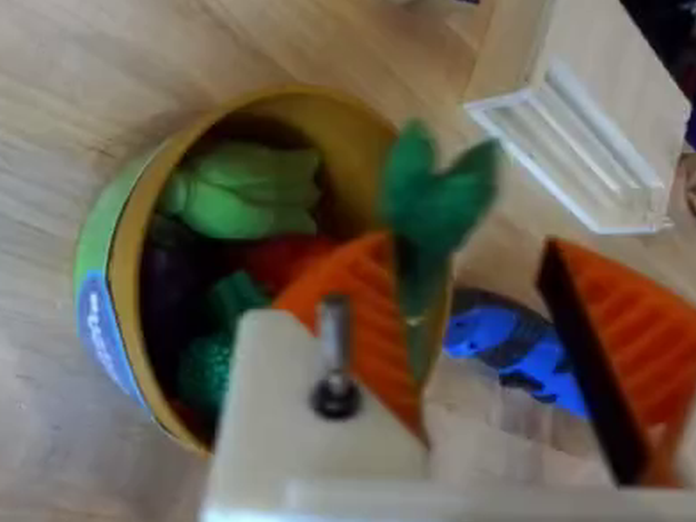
Question: Let me check the distance from the spot at pixel (80, 226) to the spot at pixel (664, 157). [m]
Answer: 0.46

Question: Let me check the distance from the spot at pixel (260, 187) to the spot at pixel (593, 39). [m]
Answer: 0.35

Question: Let me check the distance from the spot at pixel (391, 79) to the spot at pixel (411, 29). [m]
Answer: 0.04

Question: Is the spot at pixel (664, 157) nearer the camera than the spot at pixel (260, 187) is? True or false?
Answer: False

Question: How much further from the lens than the spot at pixel (306, 153) is the spot at pixel (411, 29) in m?
Answer: 0.16

Question: How far from the camera would you say the spot at pixel (593, 39) is in m?
Answer: 0.49

